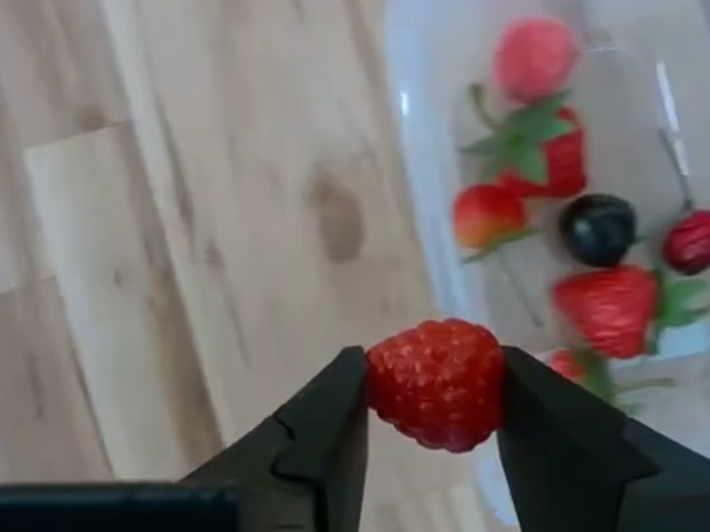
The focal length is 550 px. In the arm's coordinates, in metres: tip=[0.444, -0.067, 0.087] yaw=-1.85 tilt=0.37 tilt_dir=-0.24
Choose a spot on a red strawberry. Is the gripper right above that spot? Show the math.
Red strawberry: pixel (436, 379)
Where the gripper would land: (441, 376)
Gap right in the image ≈ -0.002 m
Gap up in the image ≈ 0.003 m
Image right, in the arm's axes = (cos(yaw), sin(yaw)) = (cos(-1.85), sin(-1.85)) = (-0.276, -0.961)
Image up, in the arm's axes = (-sin(yaw), cos(yaw)) = (0.961, -0.276)
Move = gap right * image right + gap up * image up = -0.002 * (-0.276, -0.961) + 0.003 * (0.961, -0.276) = (0.003, 0.001) m
Target = tip + move = (0.444, -0.067) + (0.003, 0.001) = (0.447, -0.066) m
Distance to move = sqrt(0.003^2 + 0.001^2) = 0.003 m
Lined up (within 0.02 m)? 0.003 < 0.02, so yes
